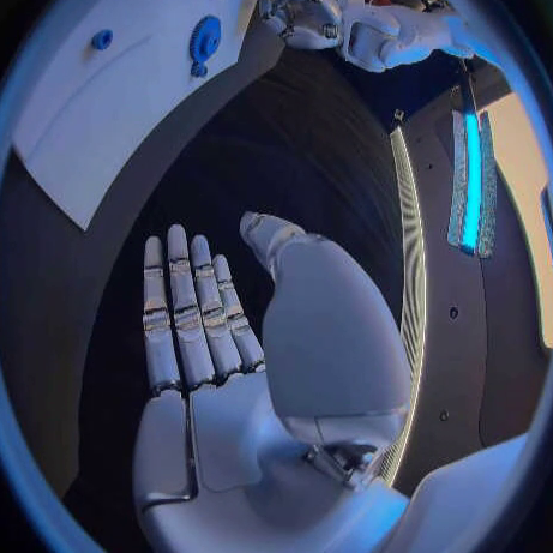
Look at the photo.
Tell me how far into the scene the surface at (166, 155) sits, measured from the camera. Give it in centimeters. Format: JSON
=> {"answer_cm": 22.8}
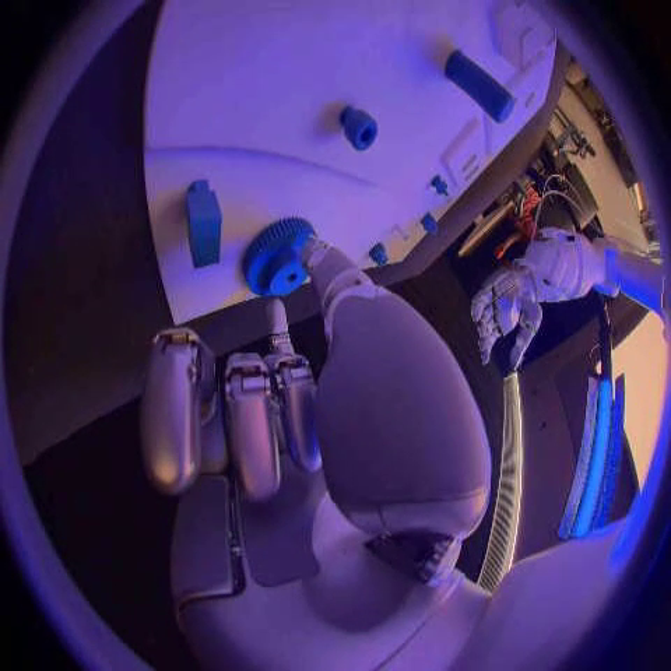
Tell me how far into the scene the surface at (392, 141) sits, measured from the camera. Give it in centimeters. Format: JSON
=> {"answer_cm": 9.4}
